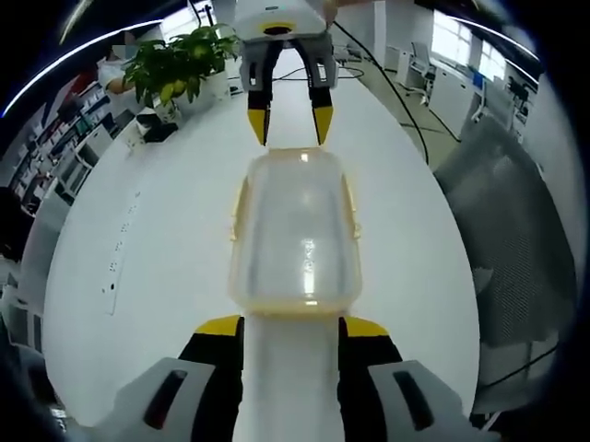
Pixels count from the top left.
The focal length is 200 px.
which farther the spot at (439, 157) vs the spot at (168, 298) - the spot at (439, 157)
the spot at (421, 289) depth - 19.3 cm
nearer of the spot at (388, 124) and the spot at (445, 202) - the spot at (445, 202)
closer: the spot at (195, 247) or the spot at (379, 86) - the spot at (195, 247)
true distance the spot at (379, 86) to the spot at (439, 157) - 190.0 cm
